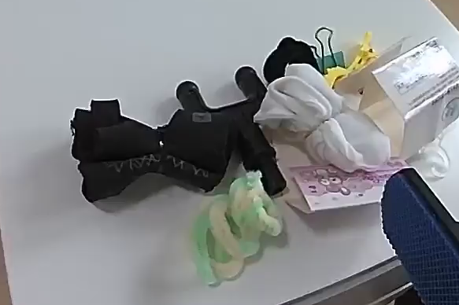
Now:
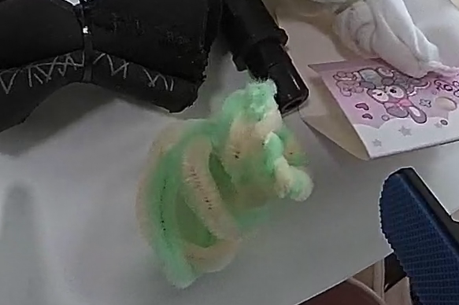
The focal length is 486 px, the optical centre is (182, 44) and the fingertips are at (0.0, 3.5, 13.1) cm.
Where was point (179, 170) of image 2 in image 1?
[208, 218]
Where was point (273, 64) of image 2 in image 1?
[267, 167]
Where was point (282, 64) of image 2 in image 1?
[272, 167]
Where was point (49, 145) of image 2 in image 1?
[135, 208]
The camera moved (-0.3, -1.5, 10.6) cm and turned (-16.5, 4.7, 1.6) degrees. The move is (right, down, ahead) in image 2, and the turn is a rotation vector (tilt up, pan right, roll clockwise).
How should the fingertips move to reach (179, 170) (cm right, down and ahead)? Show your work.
Match in image 1: (208, 218)
Lens distortion: too large to triangulate
Depth by eye: about 11.2 cm
Right of the camera = (x - centre x) * depth / focal length = (179 - 182) * 11.2 / 486 = -0.1 cm
Down from the camera = (y - centre y) * depth / focal length = (170 - 44) * 11.2 / 486 = 2.9 cm
From the fingertips = (right, down, depth) - fingertips = (-0.1, 2.9, 11.2) - (0.0, 3.5, 13.1) = (-0.1, -0.6, -1.9) cm
Would the fingertips close on that exact spot? yes
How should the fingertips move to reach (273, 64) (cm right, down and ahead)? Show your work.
Match in image 1: (267, 167)
Lens distortion: small
Without the rotation = (267, 167) rotated by (16.5, -4.7, -1.6) degrees = (226, 22)
Disparity in x = 226 - 273 = -47 px
Pixels from centre = 226 - 182 = 44 px
Depth = (focal length * move right - pixels from centre * move ahead) / disparity = (486 * (-0.3) - 44 * 10.6) / (-47) = (-145.8 - 466.4) / (-47) = -612.2 / (-47) = 13.0 cm
Right of the camera = (x - centre x) * depth / focal length = (273 - 182) * 13.0 / 486 = 2.4 cm
Down from the camera = (y - centre y) * depth / focal length = (64 - 44) * 13.0 / 486 = 0.5 cm
From the fingertips = (right, down, depth) - fingertips = (2.4, 0.5, 13.0) - (0.0, 3.5, 13.1) = (2.4, -3.0, -0.1) cm
Would the fingertips close on that exact spot? no
